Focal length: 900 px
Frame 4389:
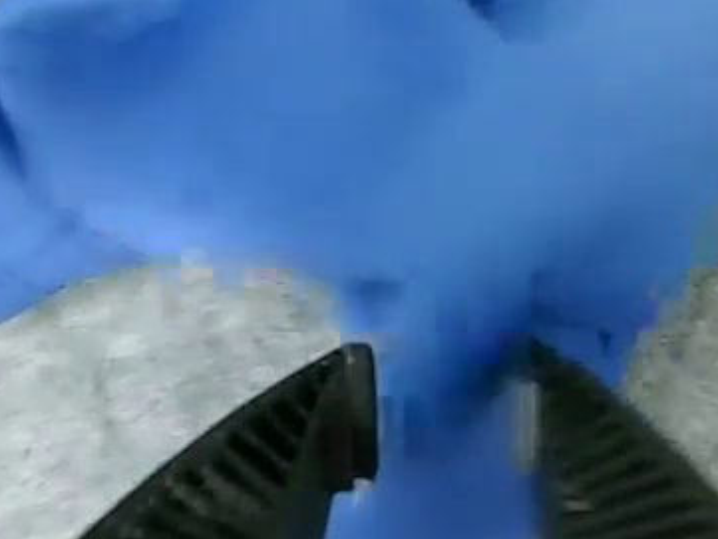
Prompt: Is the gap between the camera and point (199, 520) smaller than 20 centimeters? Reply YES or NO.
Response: YES

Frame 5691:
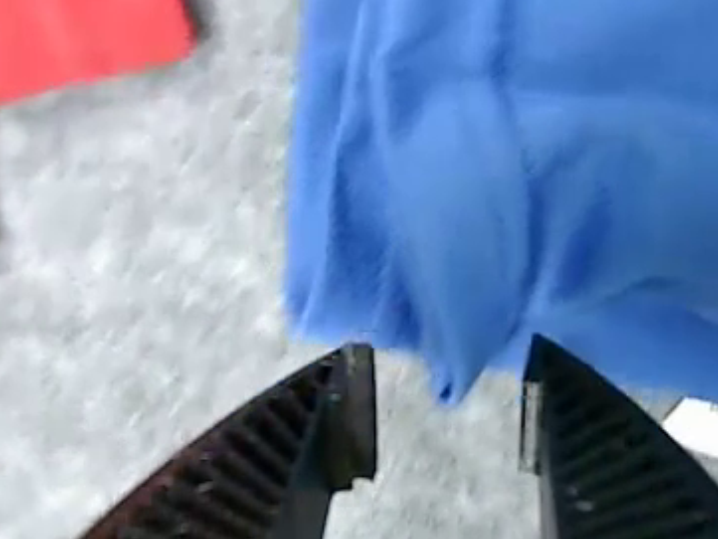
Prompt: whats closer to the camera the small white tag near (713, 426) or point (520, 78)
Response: Point (520, 78)

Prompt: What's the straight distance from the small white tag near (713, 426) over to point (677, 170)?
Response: Approx. 5.0 centimeters

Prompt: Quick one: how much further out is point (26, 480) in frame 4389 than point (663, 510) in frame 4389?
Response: Approx. 16.4 centimeters

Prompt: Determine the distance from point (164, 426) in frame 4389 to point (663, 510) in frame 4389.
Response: Approx. 18.4 centimeters

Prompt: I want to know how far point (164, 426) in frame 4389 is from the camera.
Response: Approx. 25.7 centimeters

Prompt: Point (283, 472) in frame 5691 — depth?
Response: Approx. 10.4 centimeters

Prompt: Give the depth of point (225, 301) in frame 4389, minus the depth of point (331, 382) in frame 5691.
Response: 13.0 centimeters

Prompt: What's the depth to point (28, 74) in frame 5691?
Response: Approx. 13.9 centimeters

